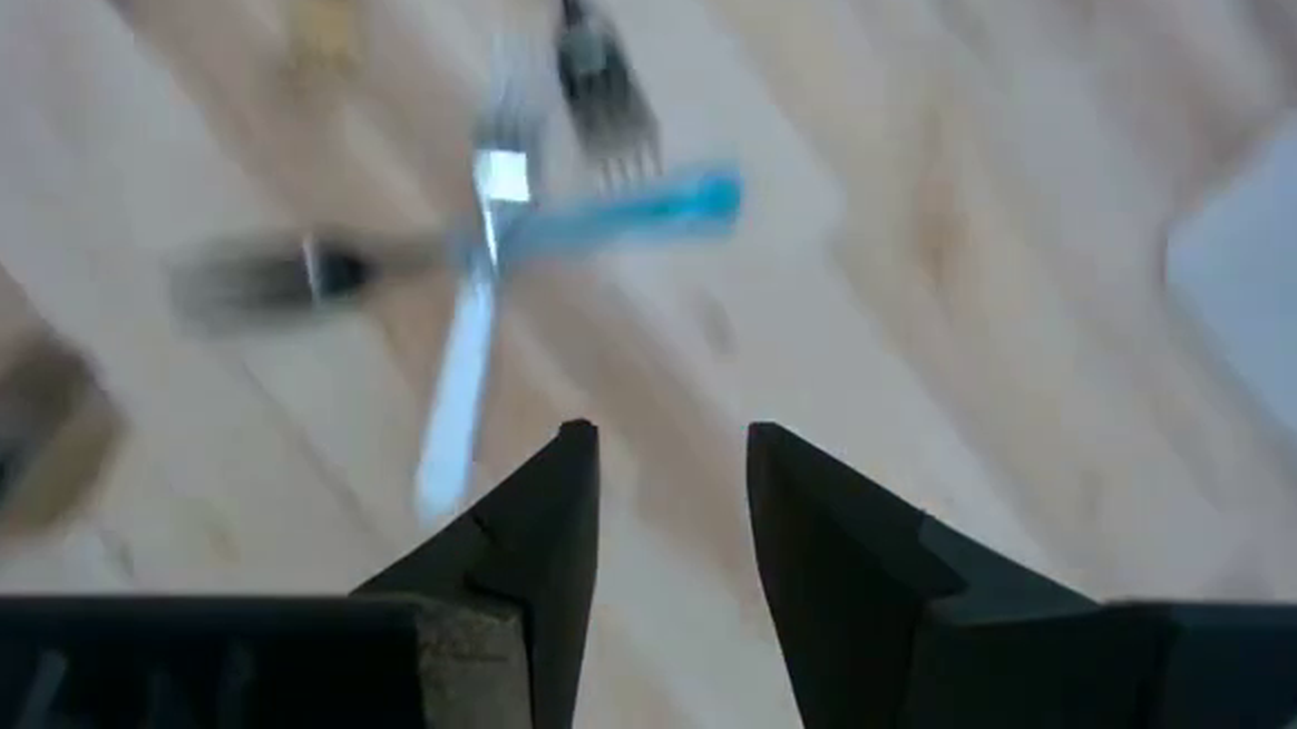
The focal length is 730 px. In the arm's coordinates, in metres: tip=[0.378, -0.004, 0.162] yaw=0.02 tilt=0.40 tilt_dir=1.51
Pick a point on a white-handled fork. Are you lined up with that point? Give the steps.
White-handled fork: pixel (462, 362)
Going straight down, the gripper lands at: (623, 395)
Offset right in the image ≈ -0.060 m
Offset up in the image ≈ 0.012 m
Image right, in the arm's axes = (cos(yaw), sin(yaw)) = (cos(0.02), sin(0.02)) = (1.000, 0.020)
Image up, in the arm's axes = (-sin(yaw), cos(yaw)) = (-0.020, 1.000)
Move = offset right · image right + offset up · image up = -0.060 · (1.000, 0.020) + 0.012 · (-0.020, 1.000) = (-0.060, 0.011) m
Target = tip + move = (0.378, -0.004) + (-0.060, 0.011) = (0.318, 0.007) m
Length of the move = √((-0.060)² + 0.011²) = 0.061 m
Lined up (within 0.02 m)? 0.061 ≥ 0.02, so no
